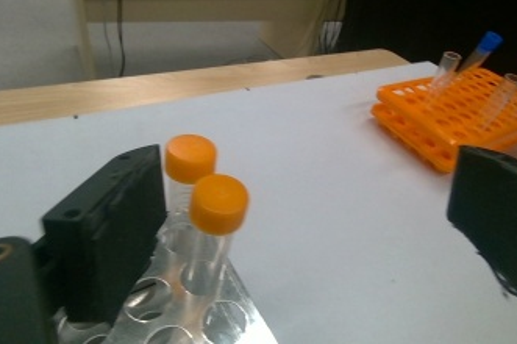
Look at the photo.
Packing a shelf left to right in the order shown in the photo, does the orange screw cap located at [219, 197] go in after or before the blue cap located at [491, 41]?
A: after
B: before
B: before
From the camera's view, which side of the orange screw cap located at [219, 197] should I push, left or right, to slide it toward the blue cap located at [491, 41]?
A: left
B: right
A: left
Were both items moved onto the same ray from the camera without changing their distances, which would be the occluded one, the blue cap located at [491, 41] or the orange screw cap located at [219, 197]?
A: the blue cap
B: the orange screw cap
A: the blue cap
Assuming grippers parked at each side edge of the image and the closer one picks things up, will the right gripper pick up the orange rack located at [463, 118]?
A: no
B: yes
B: yes
